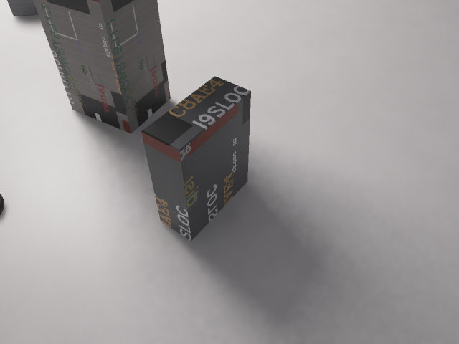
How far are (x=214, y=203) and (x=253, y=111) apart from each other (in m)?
0.13

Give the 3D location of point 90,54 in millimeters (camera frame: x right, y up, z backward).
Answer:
(-111, 94, -323)

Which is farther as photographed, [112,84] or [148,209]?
[112,84]

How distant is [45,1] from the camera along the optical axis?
1.012ft

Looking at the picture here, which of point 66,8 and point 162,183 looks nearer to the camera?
point 162,183

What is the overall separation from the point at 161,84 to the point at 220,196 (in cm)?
14.4

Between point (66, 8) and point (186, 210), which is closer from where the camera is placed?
point (186, 210)

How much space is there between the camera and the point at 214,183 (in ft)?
0.91

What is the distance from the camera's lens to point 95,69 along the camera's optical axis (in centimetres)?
33.2

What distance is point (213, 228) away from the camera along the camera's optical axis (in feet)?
0.97

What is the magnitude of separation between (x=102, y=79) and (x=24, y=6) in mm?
280

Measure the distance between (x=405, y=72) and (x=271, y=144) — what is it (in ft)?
0.62

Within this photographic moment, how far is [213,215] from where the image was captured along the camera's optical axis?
0.983 ft

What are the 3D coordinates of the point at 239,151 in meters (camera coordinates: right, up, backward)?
(0.007, 0.015, -0.290)

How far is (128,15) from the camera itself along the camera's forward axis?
309 mm

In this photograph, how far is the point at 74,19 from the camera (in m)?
0.30

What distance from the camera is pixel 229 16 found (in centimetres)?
52.7
